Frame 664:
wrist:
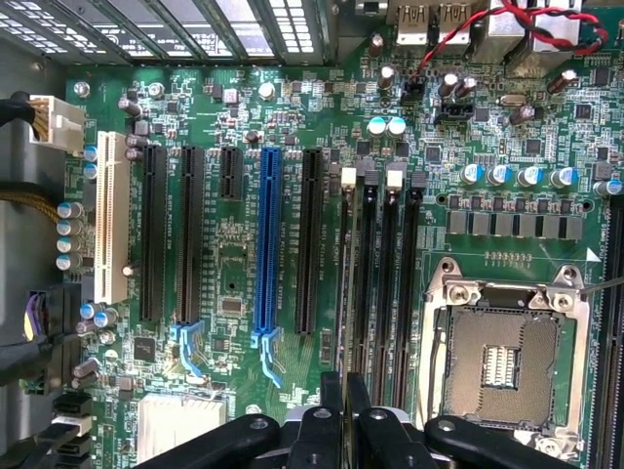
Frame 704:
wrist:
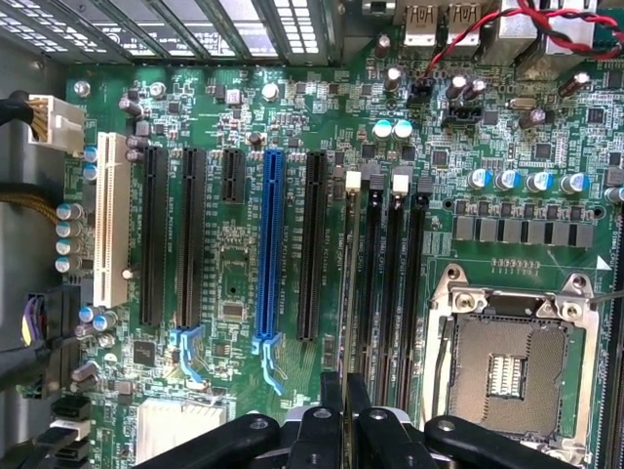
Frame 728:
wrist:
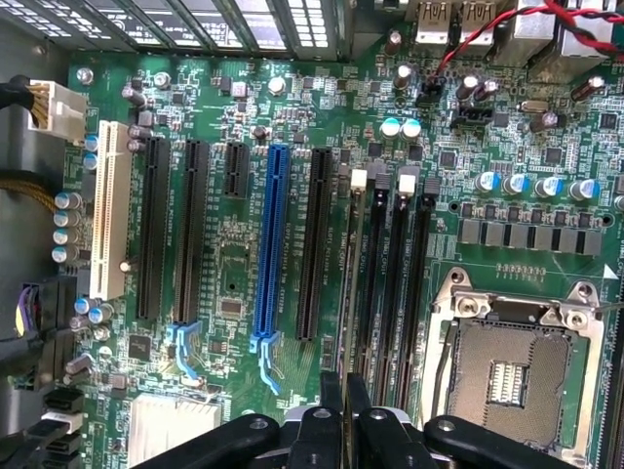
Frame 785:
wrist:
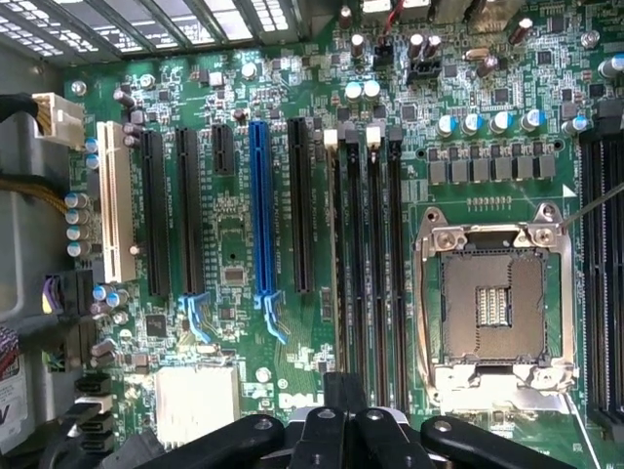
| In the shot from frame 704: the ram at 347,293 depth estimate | 187 mm |
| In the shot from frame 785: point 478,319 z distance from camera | 196 mm |
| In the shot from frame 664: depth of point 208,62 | 193 mm |
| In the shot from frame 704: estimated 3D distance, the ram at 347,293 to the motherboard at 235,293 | 57 mm |
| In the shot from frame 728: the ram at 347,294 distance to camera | 185 mm |
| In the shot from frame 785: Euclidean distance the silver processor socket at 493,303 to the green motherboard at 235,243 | 140 mm |
